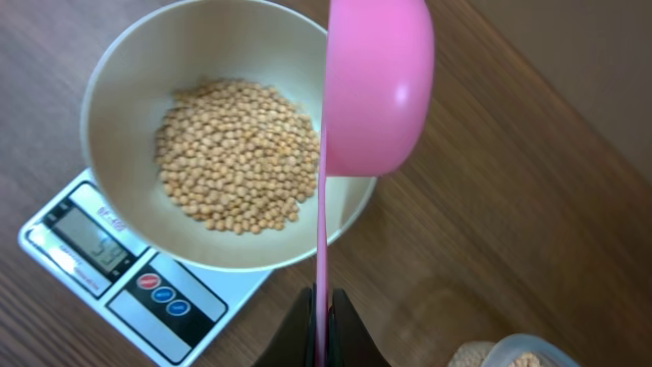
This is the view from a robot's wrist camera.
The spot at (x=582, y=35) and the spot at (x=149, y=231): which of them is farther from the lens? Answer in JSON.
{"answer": "spot at (x=582, y=35)"}
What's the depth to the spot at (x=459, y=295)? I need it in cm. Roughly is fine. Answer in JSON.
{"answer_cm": 32}
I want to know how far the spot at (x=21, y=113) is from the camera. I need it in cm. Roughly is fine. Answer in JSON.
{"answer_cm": 25}
